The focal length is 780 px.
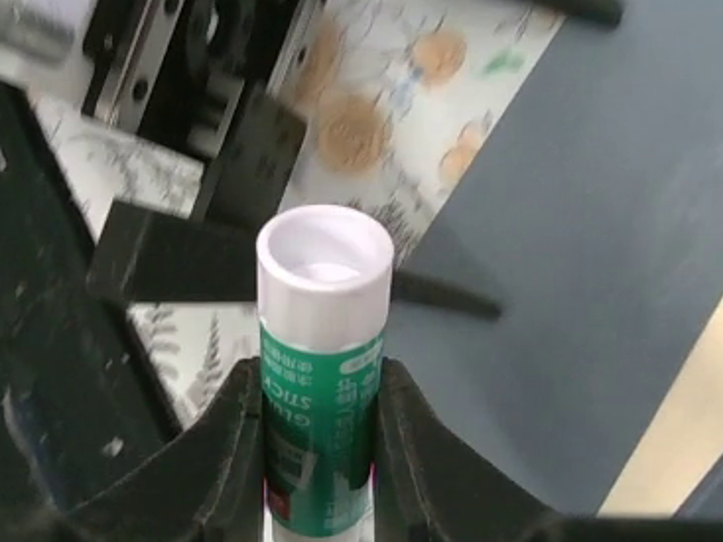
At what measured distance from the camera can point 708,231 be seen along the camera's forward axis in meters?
0.214

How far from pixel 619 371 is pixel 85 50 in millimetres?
162

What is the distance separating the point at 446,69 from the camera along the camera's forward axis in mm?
256

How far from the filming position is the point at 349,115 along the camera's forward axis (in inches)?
10.64

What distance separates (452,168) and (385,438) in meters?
0.155

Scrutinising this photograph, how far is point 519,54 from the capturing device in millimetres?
245

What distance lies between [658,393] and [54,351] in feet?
0.784

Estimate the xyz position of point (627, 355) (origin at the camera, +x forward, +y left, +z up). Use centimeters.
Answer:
(22.0, -7.5, -2.4)

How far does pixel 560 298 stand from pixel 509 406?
0.036 metres

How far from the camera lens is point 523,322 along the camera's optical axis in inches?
9.24

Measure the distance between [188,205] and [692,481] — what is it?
0.645 feet

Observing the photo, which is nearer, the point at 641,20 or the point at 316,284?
the point at 316,284

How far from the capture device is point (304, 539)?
13.8 cm

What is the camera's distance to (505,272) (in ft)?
0.784

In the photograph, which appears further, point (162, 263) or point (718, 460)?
point (718, 460)

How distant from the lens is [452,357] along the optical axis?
0.244m

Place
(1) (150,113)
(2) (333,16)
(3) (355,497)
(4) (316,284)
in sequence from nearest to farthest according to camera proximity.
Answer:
(4) (316,284), (3) (355,497), (1) (150,113), (2) (333,16)

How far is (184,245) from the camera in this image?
0.168 metres

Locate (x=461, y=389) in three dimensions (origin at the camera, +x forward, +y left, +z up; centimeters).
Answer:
(24.2, -3.1, -3.7)

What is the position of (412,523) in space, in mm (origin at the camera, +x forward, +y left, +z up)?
(78, -5, -25)

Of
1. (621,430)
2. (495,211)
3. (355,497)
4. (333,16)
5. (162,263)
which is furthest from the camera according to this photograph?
(333,16)

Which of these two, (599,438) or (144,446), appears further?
(144,446)

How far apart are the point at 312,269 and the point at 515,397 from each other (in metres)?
0.139
